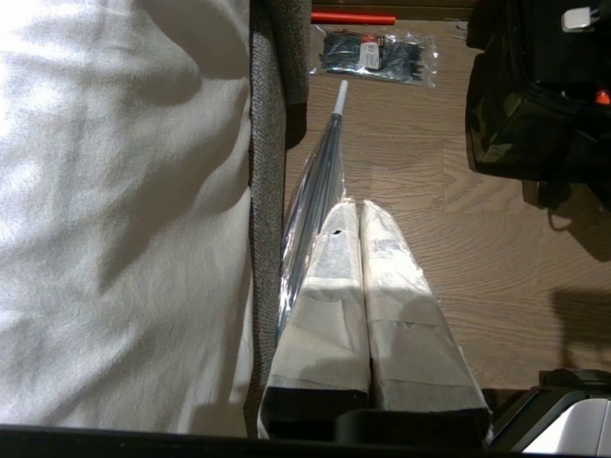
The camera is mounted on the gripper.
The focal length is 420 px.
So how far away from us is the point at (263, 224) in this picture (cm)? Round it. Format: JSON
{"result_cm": 37}
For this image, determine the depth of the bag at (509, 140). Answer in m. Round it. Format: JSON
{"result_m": 0.58}
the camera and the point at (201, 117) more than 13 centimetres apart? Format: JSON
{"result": true}
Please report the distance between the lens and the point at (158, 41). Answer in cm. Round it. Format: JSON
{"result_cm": 19}
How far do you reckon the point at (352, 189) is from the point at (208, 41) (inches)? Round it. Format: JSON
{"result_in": 18}
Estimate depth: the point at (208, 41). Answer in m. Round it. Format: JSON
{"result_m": 0.23}
